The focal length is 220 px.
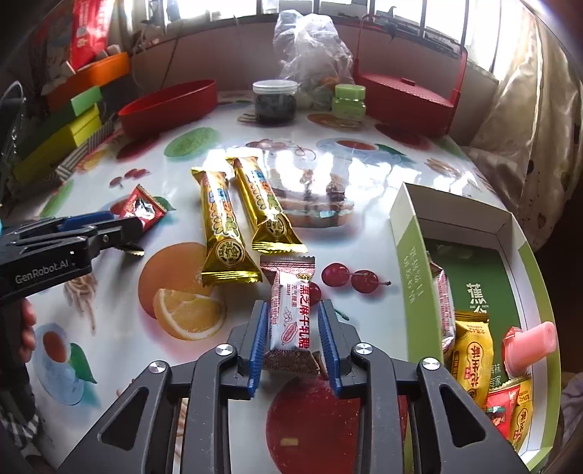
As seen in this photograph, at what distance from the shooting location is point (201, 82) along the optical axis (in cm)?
37.9

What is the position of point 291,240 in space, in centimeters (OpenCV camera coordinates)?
(0.1, -0.5, 15.1)

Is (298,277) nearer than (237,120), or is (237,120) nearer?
(298,277)

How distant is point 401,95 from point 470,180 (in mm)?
182

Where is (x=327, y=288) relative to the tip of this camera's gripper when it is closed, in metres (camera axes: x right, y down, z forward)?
(0.023, -0.011, 0.014)

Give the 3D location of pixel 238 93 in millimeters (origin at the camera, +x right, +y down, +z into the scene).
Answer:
(-126, -378, 443)

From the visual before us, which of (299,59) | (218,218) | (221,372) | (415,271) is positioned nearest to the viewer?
(221,372)

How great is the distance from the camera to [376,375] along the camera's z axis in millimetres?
61

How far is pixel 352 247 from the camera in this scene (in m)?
0.164

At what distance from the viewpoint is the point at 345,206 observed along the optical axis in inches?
7.48

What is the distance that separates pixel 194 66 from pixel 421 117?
0.575 meters

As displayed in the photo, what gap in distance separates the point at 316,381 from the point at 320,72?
1.478 feet

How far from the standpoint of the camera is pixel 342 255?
0.521 ft

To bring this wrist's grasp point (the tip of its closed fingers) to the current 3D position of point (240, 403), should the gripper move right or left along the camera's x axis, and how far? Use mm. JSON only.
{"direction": "left", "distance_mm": 29}

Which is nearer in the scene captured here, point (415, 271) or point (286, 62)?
point (415, 271)

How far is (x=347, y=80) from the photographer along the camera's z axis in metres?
0.322

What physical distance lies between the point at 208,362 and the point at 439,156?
38.1cm

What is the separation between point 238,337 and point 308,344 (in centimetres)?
3.3

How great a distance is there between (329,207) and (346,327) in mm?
117

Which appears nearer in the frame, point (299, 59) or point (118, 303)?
point (118, 303)

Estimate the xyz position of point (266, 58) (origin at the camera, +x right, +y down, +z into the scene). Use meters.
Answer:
(-0.060, -0.477, 0.413)

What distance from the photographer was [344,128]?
0.299 meters

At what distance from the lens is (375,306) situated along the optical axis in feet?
0.443

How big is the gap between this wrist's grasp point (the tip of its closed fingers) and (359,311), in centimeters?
4.3

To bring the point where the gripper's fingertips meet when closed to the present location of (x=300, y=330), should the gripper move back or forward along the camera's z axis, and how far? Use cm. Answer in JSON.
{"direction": "back", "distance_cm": 2.8}

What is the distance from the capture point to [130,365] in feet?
0.343

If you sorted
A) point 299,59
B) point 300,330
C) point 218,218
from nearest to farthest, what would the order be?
point 300,330, point 218,218, point 299,59
